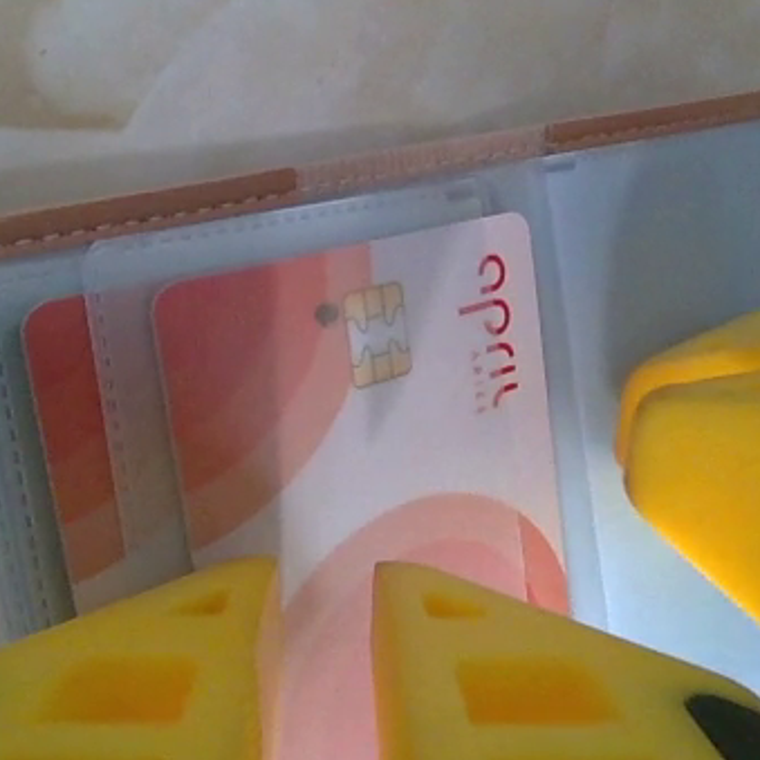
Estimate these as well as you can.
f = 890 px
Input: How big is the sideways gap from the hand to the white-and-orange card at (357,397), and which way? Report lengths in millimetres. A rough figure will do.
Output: Right by 3 millimetres.
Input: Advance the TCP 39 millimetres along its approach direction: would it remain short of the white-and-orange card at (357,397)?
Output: No.
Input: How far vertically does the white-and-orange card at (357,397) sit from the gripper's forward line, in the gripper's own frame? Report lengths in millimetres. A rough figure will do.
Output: Up by 15 millimetres.
